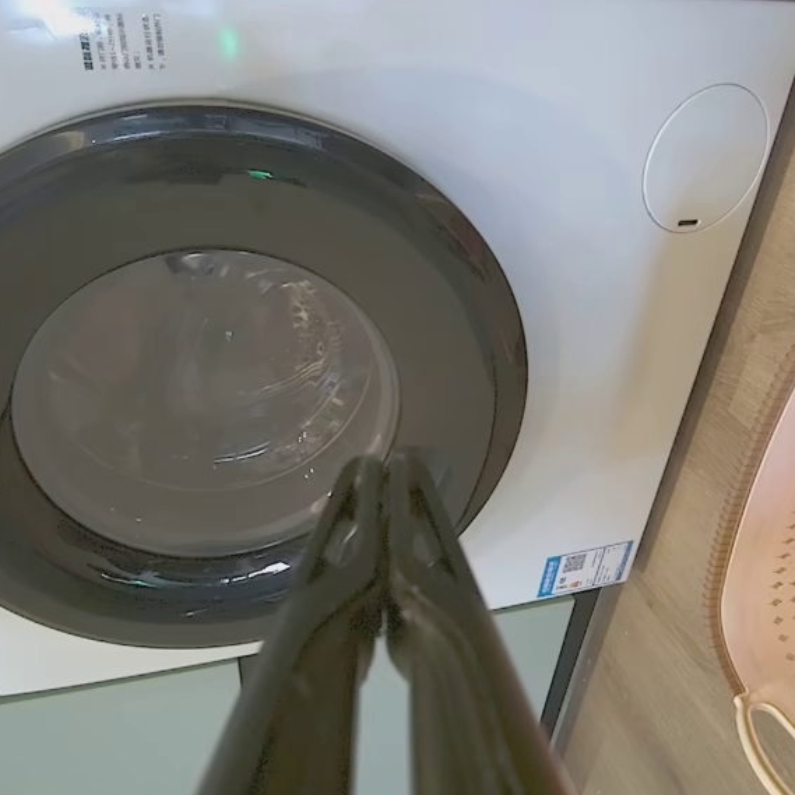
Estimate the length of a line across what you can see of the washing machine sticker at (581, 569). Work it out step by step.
Physical span ≈ 10.3 cm
Opposite edges: (543, 578), (628, 560)
Apparent span = √((628 - 543)² + (578 - 560)²) = 87 px
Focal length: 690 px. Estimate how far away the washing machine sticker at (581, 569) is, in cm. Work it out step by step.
Depth = focal length × physical span / apparent span = 690 × 10.3 / 87 = 81.7 cm
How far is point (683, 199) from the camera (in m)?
0.553
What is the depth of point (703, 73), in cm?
50.5
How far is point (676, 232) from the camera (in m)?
0.568
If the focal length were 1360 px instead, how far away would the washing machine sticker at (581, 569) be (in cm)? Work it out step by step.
Depth = focal length × physical span / apparent span = 1360 × 10.3 / 87 = 161.0 cm
